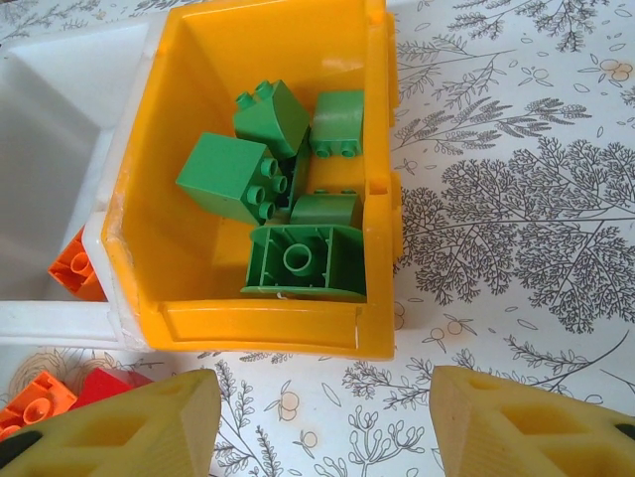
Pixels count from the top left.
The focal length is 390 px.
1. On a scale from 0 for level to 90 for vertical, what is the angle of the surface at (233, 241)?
1°
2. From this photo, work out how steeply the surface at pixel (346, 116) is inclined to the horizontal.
4°
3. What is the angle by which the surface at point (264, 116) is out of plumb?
56°
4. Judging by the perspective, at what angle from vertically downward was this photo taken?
27°
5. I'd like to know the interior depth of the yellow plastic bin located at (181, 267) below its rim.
3 inches
